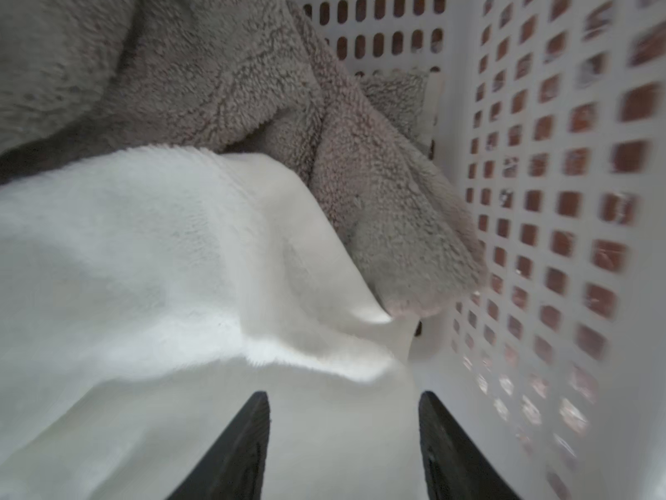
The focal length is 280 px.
Camera-to-grey-taupe towel seen at (227, 86) range? I'd say 10.0 centimetres.
How far is point (338, 138) away from point (302, 96)? About 1.8 centimetres.
In this picture, how far from the camera is the white towel seen at (119, 281)? Depth: 10.6 centimetres.
What's the z-distance of point (199, 342) from the camera? Maybe 12.4 centimetres.
Which is farther away in this picture, point (393, 171) or point (629, 158)? The farther one is point (393, 171).
Compute the depth of point (43, 429) in camera coordinates. Maybe 10.6 centimetres.
